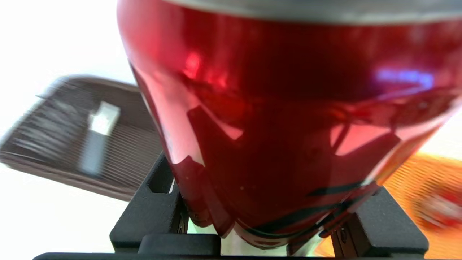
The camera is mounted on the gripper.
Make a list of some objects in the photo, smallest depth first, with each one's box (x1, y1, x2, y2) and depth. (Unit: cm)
- red object: [420, 187, 462, 231]; 34.8 cm
- orange basket: [315, 153, 462, 259]; 36.5 cm
- dark brown tray: [0, 77, 162, 201]; 47.4 cm

